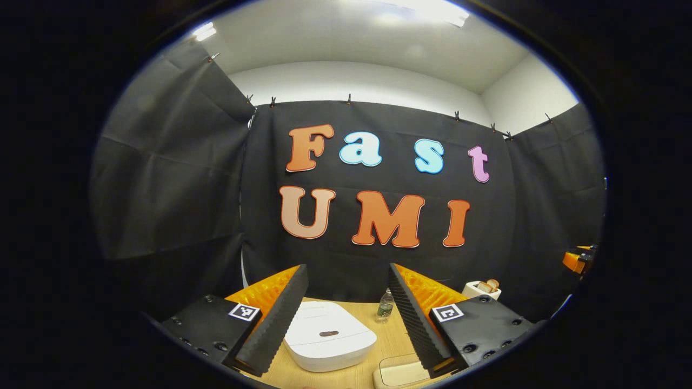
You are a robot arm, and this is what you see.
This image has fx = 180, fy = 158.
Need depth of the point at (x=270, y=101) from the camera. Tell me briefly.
Looks like 967 mm.
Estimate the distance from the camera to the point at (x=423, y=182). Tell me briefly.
The depth is 823 mm.
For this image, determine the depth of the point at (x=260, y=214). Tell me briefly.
It's about 905 mm away.
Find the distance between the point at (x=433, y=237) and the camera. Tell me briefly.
Close to 782 mm.
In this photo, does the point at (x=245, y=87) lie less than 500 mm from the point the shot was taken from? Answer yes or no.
no
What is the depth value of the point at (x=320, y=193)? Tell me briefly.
Depth: 841 mm.
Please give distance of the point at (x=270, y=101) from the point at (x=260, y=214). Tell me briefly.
It comes to 889 mm.
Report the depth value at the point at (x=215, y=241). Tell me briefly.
The camera is 684 mm from the point at (x=215, y=241).
